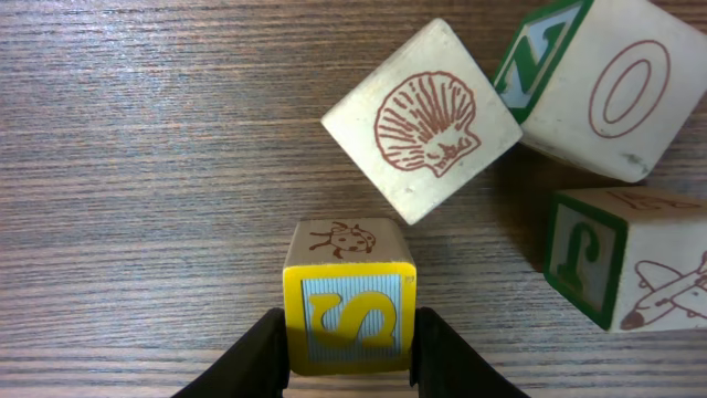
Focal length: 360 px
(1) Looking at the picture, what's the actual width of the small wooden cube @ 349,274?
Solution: About 30 millimetres
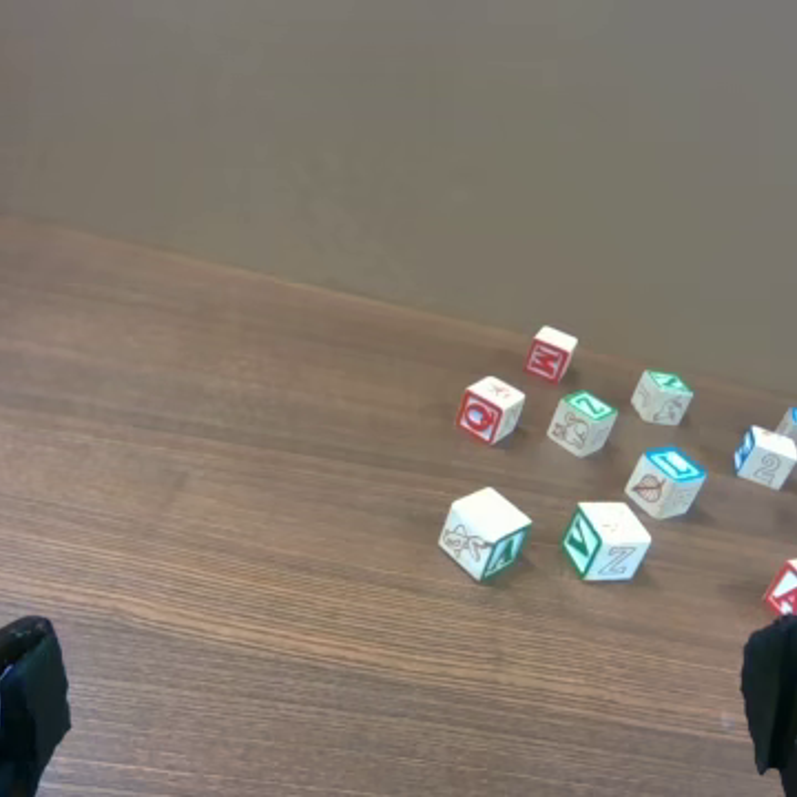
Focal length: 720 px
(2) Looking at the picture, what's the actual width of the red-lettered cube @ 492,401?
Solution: About 38 millimetres
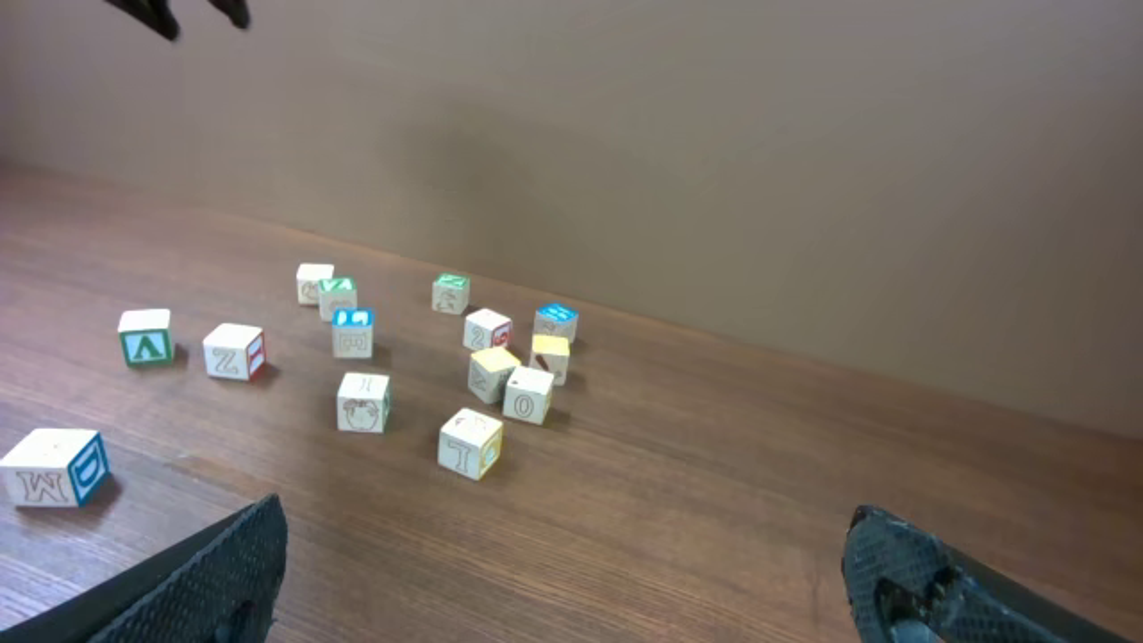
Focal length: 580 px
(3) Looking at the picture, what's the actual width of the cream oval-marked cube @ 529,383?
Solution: About 34 millimetres
